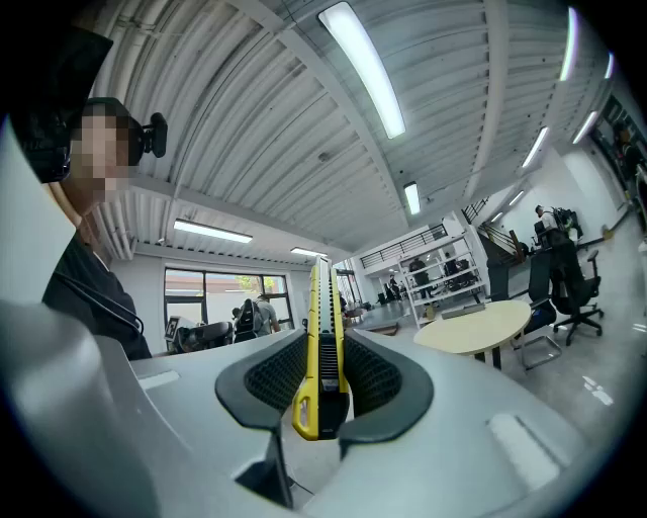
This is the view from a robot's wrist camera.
<question>Quick one: depth of the spot at pixel (297, 259)? [cm] Just the number.</question>
<answer>515</answer>
<question>Which is farther away in this picture, the spot at pixel (209, 217) or the spot at pixel (282, 153)?</question>
<answer>spot at pixel (209, 217)</answer>
<question>Which of these two is further from the camera: the spot at pixel (412, 223), the spot at pixel (190, 262)?</question>
<answer>spot at pixel (412, 223)</answer>
<question>How far back from the lens is the spot at pixel (245, 170)? [cm] Just the number.</question>
<answer>159</answer>
